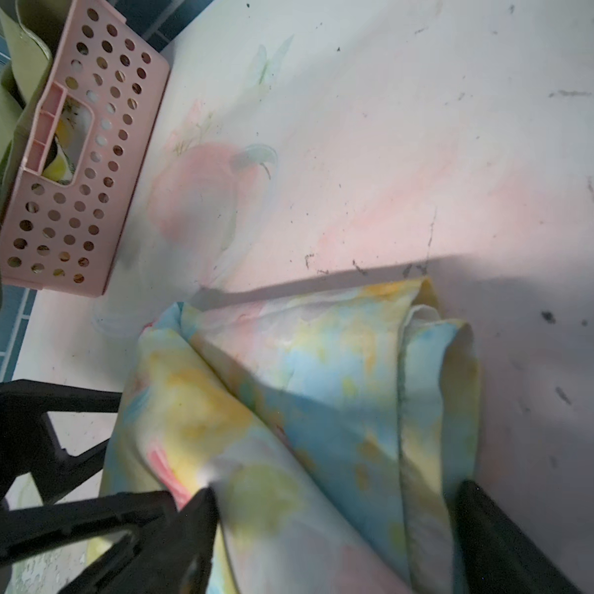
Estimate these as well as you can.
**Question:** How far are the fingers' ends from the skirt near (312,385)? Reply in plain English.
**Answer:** Right now, the skirt near (312,385) is 3.2 cm from the gripper tips.

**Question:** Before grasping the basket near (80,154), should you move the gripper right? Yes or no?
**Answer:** No.

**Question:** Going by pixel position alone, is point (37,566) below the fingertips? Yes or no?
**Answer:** Yes.

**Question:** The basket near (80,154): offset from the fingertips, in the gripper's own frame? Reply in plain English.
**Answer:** In the end effector's own frame, reaching the basket near (80,154) takes a move of 22.0 cm to the left, 7.0 cm up and 26.4 cm forward.

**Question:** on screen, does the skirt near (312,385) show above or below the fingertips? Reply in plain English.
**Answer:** The skirt near (312,385) appears above the fingertips in the 2D image.

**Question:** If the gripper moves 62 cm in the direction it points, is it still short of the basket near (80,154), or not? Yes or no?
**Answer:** No.

